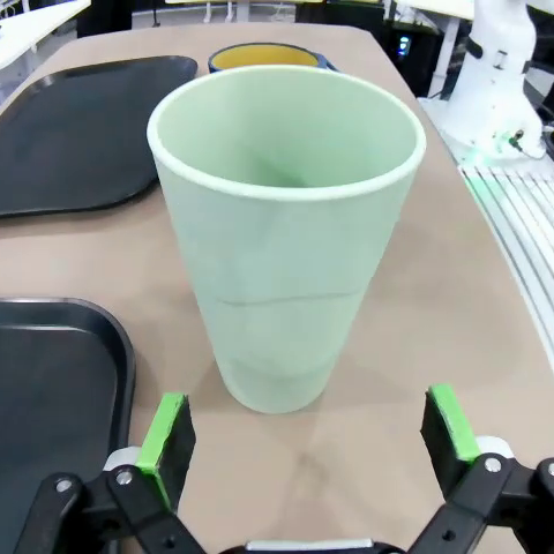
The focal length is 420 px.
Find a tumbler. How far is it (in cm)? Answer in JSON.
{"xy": [286, 231], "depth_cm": 10.5}
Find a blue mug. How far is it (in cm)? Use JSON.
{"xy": [263, 54], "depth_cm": 27.7}
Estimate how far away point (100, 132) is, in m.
0.390
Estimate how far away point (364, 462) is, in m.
0.209
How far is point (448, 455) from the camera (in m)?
0.104
